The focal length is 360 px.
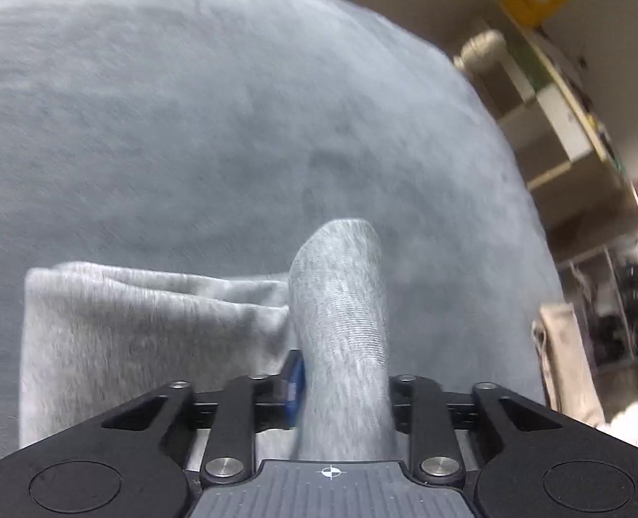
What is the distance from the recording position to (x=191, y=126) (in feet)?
0.897

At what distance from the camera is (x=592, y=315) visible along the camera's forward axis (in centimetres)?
105.8

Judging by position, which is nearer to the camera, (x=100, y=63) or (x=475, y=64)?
(x=100, y=63)

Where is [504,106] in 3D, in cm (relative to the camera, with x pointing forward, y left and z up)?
(122.5, -71.6, 61.4)

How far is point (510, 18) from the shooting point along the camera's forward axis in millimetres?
1001

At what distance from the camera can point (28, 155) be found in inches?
7.52

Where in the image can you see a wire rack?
[624, 316]

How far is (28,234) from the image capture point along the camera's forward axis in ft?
0.580

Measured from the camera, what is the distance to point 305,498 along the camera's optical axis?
0.053 meters

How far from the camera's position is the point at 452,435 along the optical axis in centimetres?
7.0

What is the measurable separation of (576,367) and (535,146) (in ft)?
3.177

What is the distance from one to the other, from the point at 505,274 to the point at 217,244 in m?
0.380

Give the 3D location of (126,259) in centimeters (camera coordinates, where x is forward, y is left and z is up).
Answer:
(20.9, 12.1, 0.2)

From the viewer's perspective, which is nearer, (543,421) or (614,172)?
(543,421)

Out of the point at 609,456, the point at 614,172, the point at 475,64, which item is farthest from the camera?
the point at 614,172

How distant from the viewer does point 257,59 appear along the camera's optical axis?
350mm

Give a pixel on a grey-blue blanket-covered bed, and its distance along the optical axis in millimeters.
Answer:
[185,117], 274 millimeters

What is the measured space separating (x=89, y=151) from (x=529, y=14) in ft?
4.741

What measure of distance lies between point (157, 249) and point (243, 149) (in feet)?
0.383
